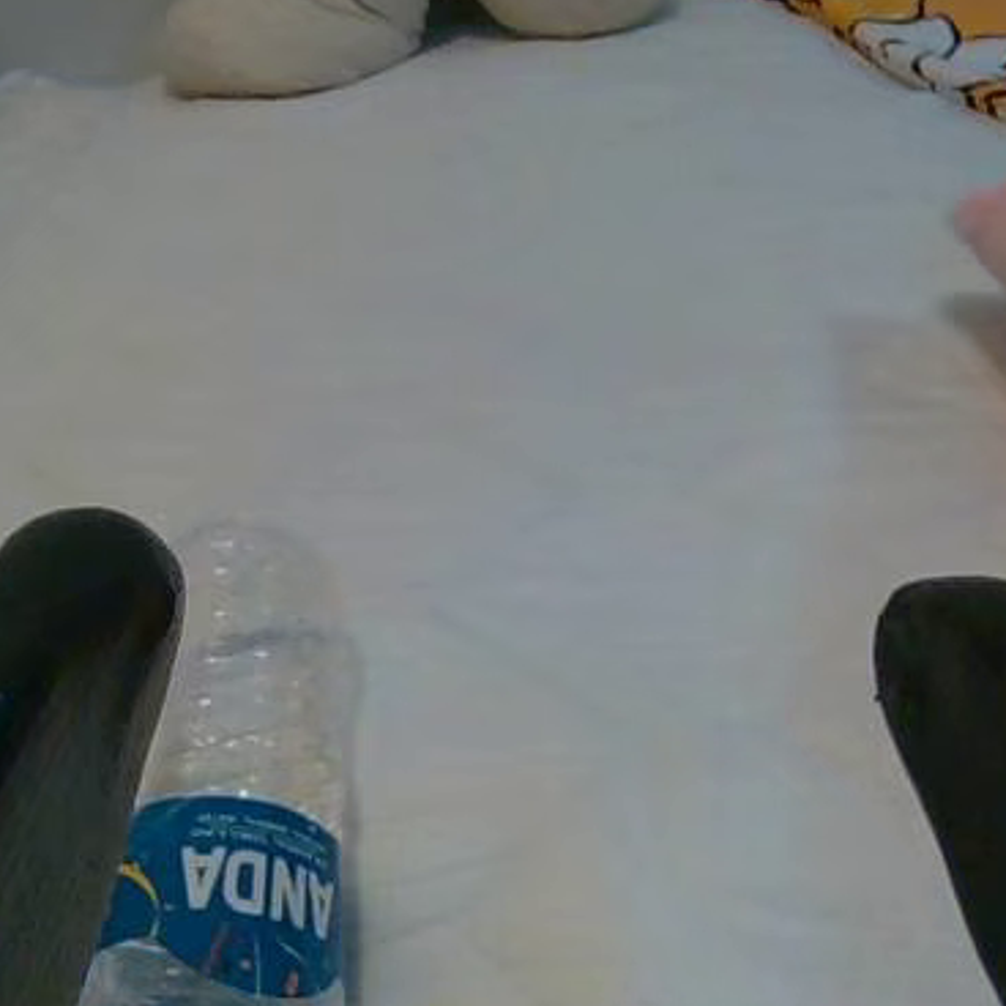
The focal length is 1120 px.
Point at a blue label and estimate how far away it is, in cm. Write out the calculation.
Location: (225, 876)
Edges: (214, 977), (260, 802)
Apparent size = √((260 - 214)² + (977 - 802)²) = 181 px
Real size ≈ 4.2 cm
Distance from the camera = focal length × real size / apparent size = 1120 × 4.2 / 181 = 26.0 cm
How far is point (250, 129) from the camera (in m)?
0.897
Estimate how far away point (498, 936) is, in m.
0.286
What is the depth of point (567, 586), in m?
0.392
